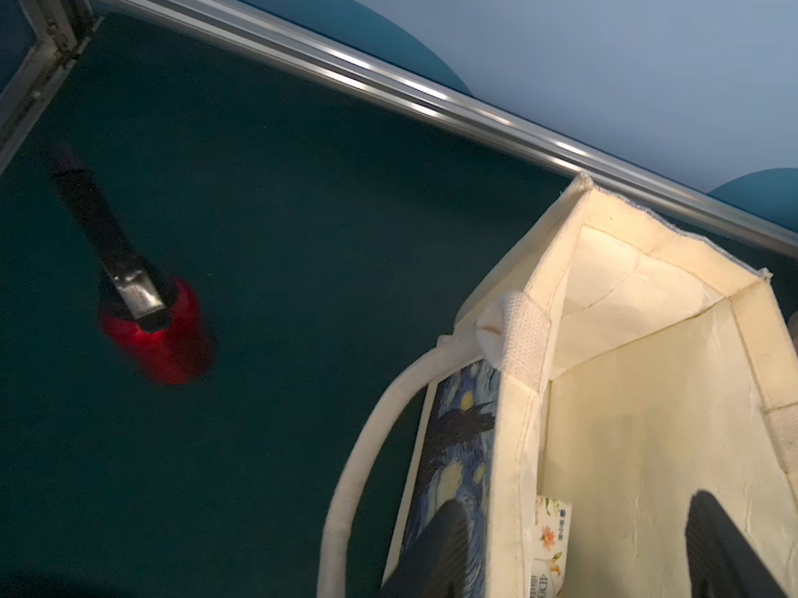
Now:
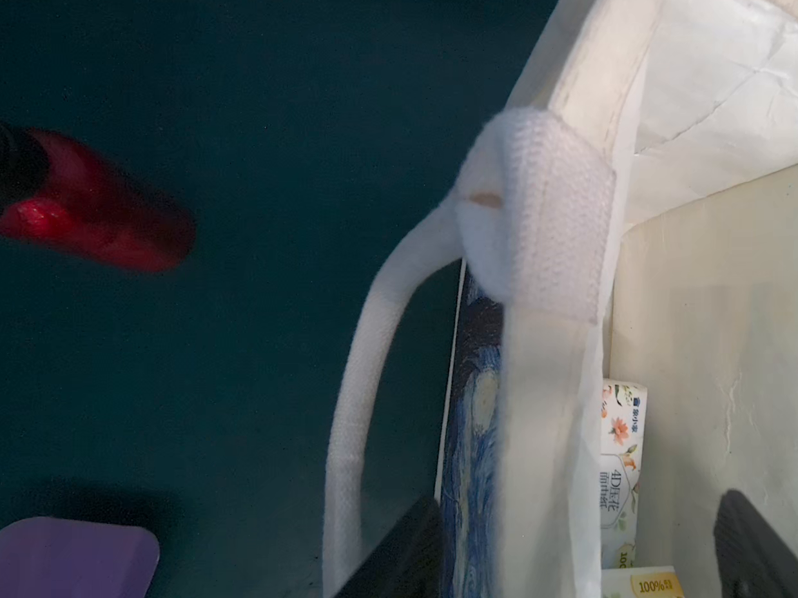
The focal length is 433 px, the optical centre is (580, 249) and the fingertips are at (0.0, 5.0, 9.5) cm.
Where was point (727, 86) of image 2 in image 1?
[615, 281]
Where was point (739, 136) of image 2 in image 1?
[627, 308]
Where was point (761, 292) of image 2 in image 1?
[651, 415]
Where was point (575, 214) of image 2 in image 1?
[532, 338]
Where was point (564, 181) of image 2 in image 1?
[528, 322]
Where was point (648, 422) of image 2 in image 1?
[571, 535]
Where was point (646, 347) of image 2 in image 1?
[572, 471]
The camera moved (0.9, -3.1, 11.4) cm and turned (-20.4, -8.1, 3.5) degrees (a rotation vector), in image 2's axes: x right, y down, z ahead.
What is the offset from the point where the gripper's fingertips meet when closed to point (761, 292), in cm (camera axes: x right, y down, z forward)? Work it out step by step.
Match in image 1: (651, 415)
Lens distortion: small
Without the rotation = (651, 415) rotated by (20.4, 8.1, -3.5) degrees = (715, 250)
Shift in x = 715 - 761 = -46 px
Pixels from centre = 715 - 580 = 135 px
Depth = (focal length * move right - pixels from centre * move ahead) / shift = (433 * 0.9 - 135 * 11.4) / (-46) = (389.7 - 1539) / (-46) = -1149.3 / (-46) = 25.0 cm
Right of the camera ~ 10.5 cm
Down from the camera ~ 2.3 cm
Offset = (right, down, depth) - fingertips = (10.5, 2.3, 25.0) - (0.0, 5.0, 9.5) = (10.5, -2.7, 15.5) cm
Between the fingers? no
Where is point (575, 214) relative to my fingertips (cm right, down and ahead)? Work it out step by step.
Match in image 1: (532, 338)
Lens distortion: small, but non-square pixels can throw off triangulation
Estimated depth ~ 7.9 cm
Right of the camera = (x - centre x) * depth / focal length = (575 - 580) * 7.9 / 433 = -0.1 cm
Down from the camera = (y - centre y) * depth / focal length = (214 - 249) * 7.9 / 433 = -0.6 cm
Offset = (right, down, depth) - fingertips = (-0.1, -0.6, 7.9) - (0.0, 5.0, 9.5) = (-0.1, -5.6, -1.6) cm
Between the fingers? no
